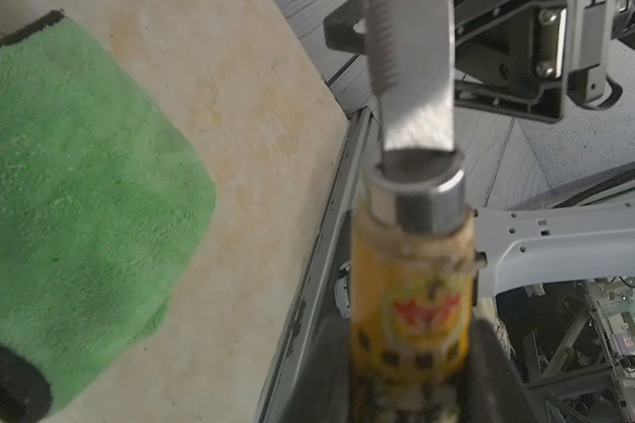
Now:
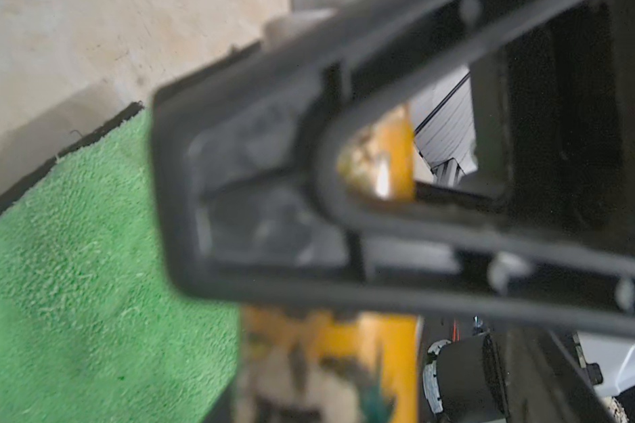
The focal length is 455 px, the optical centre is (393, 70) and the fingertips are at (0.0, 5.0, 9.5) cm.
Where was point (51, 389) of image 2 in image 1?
out of view
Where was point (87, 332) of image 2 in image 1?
[18, 218]
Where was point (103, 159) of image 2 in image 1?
[28, 59]
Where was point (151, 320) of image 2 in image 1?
[84, 209]
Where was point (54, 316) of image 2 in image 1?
out of view
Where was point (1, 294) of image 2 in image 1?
out of view
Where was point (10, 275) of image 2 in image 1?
out of view
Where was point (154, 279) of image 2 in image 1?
[87, 173]
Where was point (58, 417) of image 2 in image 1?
out of view
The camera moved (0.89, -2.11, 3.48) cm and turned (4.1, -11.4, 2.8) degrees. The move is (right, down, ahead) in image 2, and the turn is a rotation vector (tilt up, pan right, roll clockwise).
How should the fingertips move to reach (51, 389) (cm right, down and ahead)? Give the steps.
In image 1: out of view, so can't triangulate
Estimated depth ≈ 17.8 cm
Right of the camera ≈ -13.5 cm
Down from the camera ≈ 11.7 cm
Offset = (right, down, depth) - fingertips = (-13.5, 11.7, 17.8) - (0.0, 5.0, 9.5) = (-13.5, 6.7, 8.3) cm
If I closed now, would that point be between the fingertips? no
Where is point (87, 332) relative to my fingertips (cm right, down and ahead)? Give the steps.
In image 1: (18, 218)
Lens distortion: small
Corrected for the turn = (18, 218) rotated by (-4.1, 11.4, -2.8) degrees = (150, 248)
Shift in y = 248 - 332 = -84 px
Pixels from centre = 248 - 70 = 178 px
Depth = (focal length * move down - pixels from centre * move ahead) / shift = (455 * (-2.11) - 178 * 3.48) / (-84) = (-960.05 - 619.44) / (-84) = -1579.49 / (-84) = 18.8 cm
Right of the camera ≈ -12.7 cm
Down from the camera ≈ 10.2 cm
Offset = (right, down, depth) - fingertips = (-12.7, 10.2, 18.8) - (0.0, 5.0, 9.5) = (-12.7, 5.2, 9.3) cm
If I closed now, would that point be between the fingertips? no
